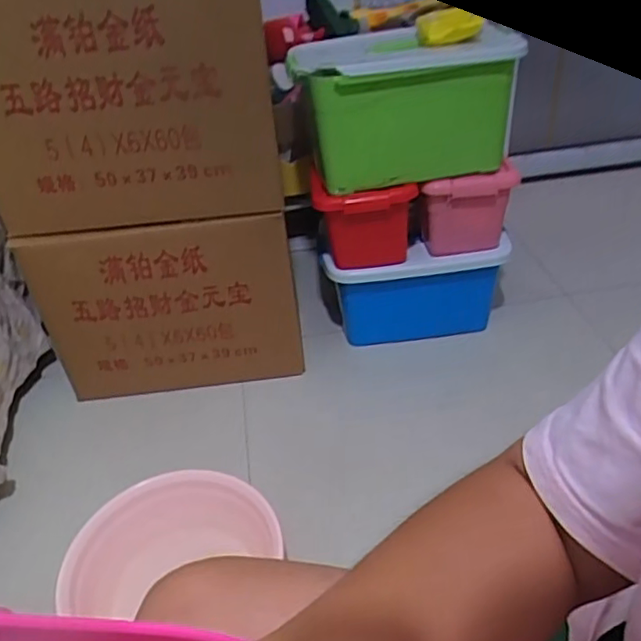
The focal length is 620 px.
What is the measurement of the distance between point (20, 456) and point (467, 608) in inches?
48.91

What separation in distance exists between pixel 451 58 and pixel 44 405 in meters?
1.074

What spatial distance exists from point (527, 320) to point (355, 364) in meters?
0.446

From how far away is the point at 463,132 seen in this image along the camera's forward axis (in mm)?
1191

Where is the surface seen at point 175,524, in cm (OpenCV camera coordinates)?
(-24.3, 34.1, 103.0)

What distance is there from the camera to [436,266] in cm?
129.9

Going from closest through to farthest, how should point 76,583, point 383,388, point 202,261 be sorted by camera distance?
point 76,583 < point 202,261 < point 383,388

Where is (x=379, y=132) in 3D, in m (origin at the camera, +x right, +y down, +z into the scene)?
(0.106, -0.336, 1.101)

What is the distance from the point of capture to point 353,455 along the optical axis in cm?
145.0

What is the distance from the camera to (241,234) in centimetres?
114.5

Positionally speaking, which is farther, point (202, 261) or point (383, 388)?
point (383, 388)

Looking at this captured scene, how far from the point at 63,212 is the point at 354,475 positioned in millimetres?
854

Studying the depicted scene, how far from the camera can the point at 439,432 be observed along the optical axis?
4.854 ft

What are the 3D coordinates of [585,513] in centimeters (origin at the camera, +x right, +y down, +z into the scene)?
(13.0, 9.4, 30.2)

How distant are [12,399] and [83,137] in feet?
2.015

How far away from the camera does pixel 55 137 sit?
1045 mm

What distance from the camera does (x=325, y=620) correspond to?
0.227 meters

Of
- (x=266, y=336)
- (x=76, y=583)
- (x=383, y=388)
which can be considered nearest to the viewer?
(x=76, y=583)

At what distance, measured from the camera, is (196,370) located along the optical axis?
4.404ft

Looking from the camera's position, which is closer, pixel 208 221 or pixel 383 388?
pixel 208 221

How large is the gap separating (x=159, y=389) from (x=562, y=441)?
116.5 centimetres

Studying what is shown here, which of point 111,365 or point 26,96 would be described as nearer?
point 26,96

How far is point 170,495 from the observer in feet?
3.365
